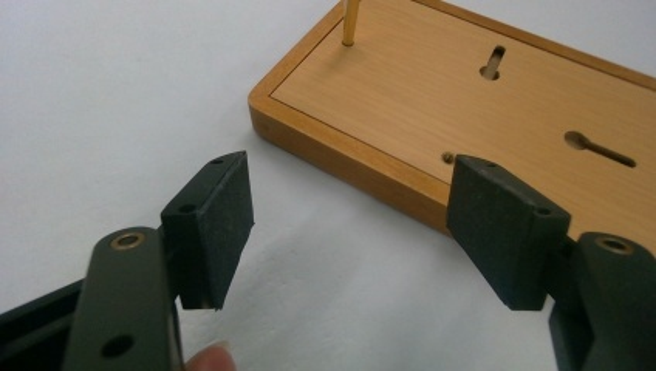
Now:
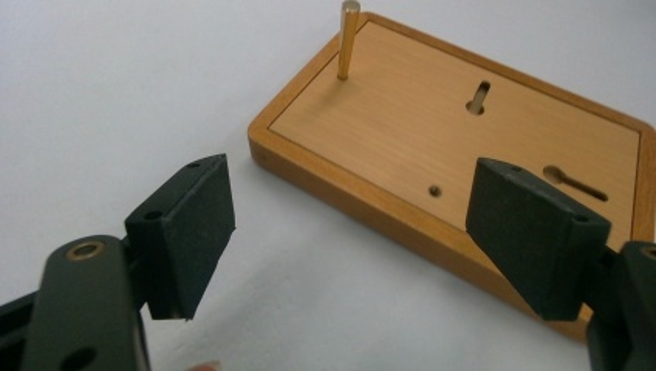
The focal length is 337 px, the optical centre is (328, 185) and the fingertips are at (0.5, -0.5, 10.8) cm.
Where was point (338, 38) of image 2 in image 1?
[342, 5]
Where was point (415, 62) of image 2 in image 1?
[424, 27]
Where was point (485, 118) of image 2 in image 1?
[500, 83]
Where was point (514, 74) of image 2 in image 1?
[531, 39]
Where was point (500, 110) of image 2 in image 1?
[516, 75]
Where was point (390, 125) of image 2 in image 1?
[399, 92]
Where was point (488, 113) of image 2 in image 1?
[503, 78]
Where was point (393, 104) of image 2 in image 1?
[402, 70]
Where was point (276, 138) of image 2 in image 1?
[278, 106]
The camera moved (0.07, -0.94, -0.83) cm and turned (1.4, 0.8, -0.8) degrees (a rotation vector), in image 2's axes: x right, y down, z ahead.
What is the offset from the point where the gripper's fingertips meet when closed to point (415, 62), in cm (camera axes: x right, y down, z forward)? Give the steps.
Match in image 1: (424, 27)
Lens distortion: small
With the camera's turn undone = (424, 27) rotated by (-1.4, -0.8, 0.8) degrees = (420, 39)
Disparity in y = 39 - 62 = -23 px
Pixels from centre = 39 - 185 = -146 px
Depth = (focal length · move down - pixels from centre · move ahead) / disparity = (337 · (-0.94) - (-146) · (-0.83)) / (-23) = (-316.78 - 121.18) / (-23) = -437.96 / (-23) = 19.0 cm
Right of the camera = (x - centre x) · depth / focal length = (415 - 328) · 19.0 / 337 = 4.9 cm
Down from the camera = (y - centre y) · depth / focal length = (62 - 185) · 19.0 / 337 = -6.9 cm
From the fingertips = (right, down, depth) - fingertips = (4.9, -6.9, 19.0) - (0.5, -0.5, 10.8) = (4.4, -6.4, 8.2) cm
Would closing now pinch that exact spot? no
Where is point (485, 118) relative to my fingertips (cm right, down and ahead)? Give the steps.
Match in image 1: (500, 83)
Lens distortion: small
With the camera's turn undone = (500, 83) rotated by (-1.4, -0.8, 0.8) degrees = (494, 95)
Disparity in y = 95 - 118 = -23 px
Pixels from centre = 95 - 185 = -90 px
Depth = (focal length · move down - pixels from centre · move ahead) / disparity = (337 · (-0.94) - (-90) · (-0.83)) / (-23) = (-316.78 - 74.7) / (-23) = -391.48 / (-23) = 17.0 cm
Right of the camera = (x - centre x) · depth / focal length = (485 - 328) · 17.0 / 337 = 7.9 cm
Down from the camera = (y - centre y) · depth / focal length = (118 - 185) · 17.0 / 337 = -3.4 cm
From the fingertips = (right, down, depth) - fingertips = (7.9, -3.4, 17.0) - (0.5, -0.5, 10.8) = (7.4, -2.9, 6.2) cm
Would closing now pinch that exact spot? no
